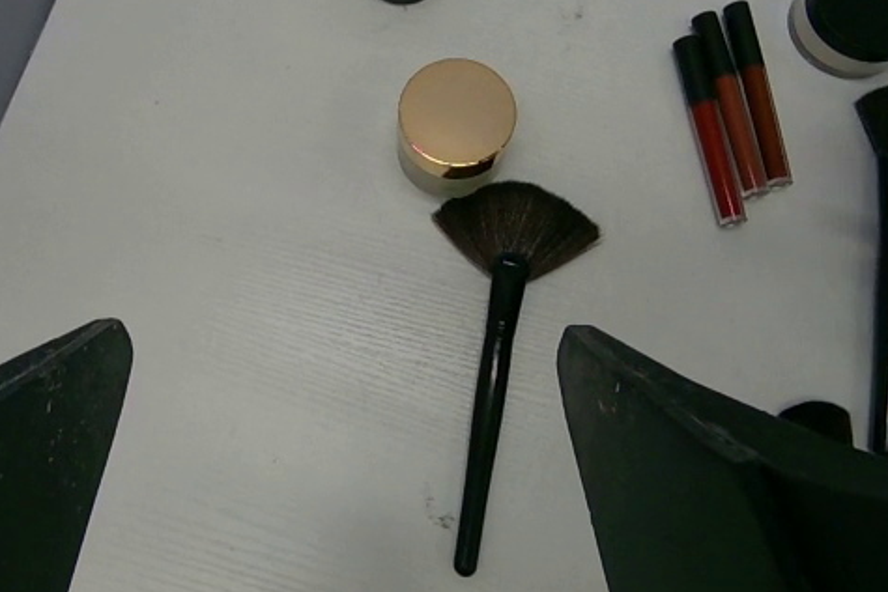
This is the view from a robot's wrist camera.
The black fan brush near <513, 228> lies roughly 224 mm from the fingertips.
The tan round compact near <458, 112> lies roughly 209 mm from the fingertips.
